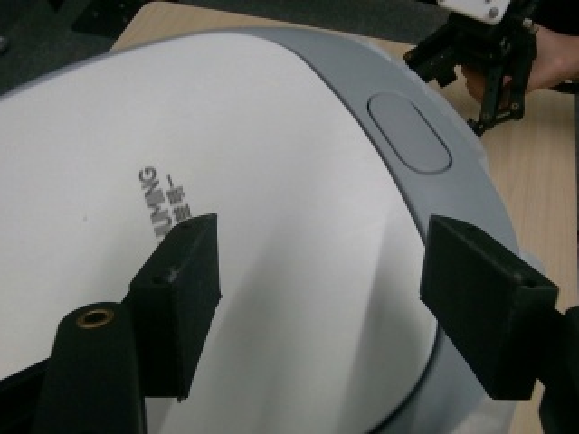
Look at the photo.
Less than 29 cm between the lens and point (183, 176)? Yes
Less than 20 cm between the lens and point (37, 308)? Yes
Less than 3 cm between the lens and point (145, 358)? No
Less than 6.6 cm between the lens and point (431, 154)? No
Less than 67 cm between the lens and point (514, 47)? Yes
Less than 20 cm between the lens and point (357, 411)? Yes
